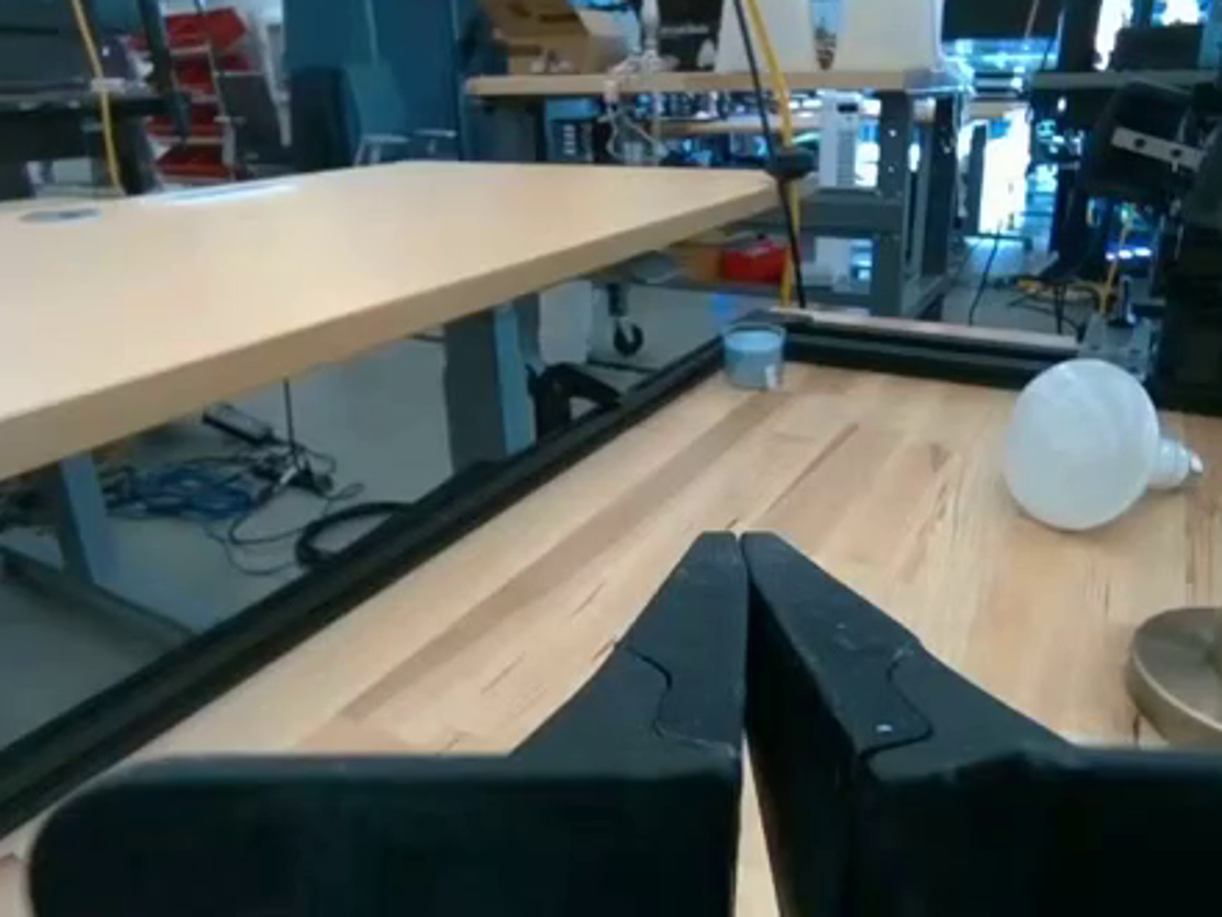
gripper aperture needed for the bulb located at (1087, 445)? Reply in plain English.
I'd say 8.5 cm.
